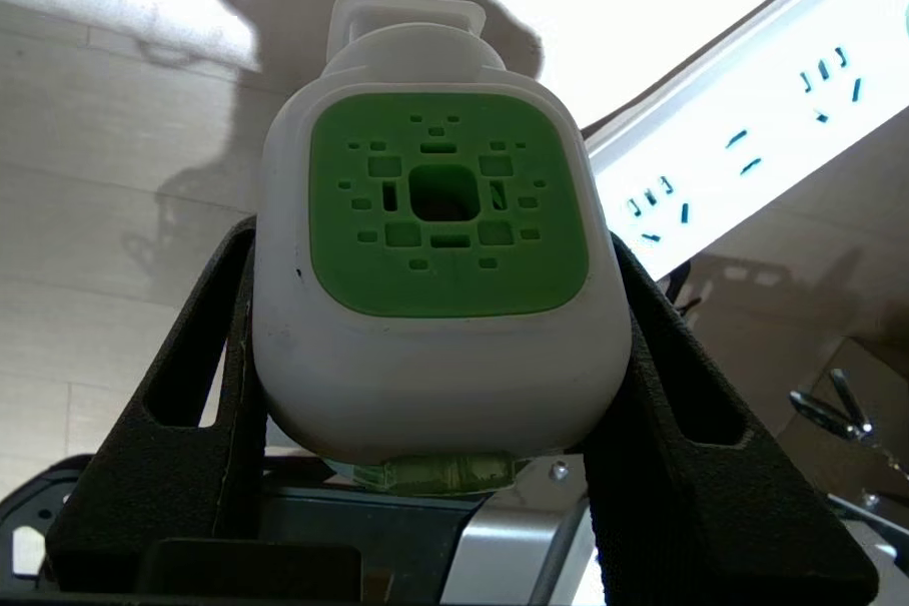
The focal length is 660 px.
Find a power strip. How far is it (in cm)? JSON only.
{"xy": [777, 124], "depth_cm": 21.6}
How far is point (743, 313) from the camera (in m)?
1.168
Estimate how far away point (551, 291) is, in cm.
7.9
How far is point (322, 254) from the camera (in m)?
0.080
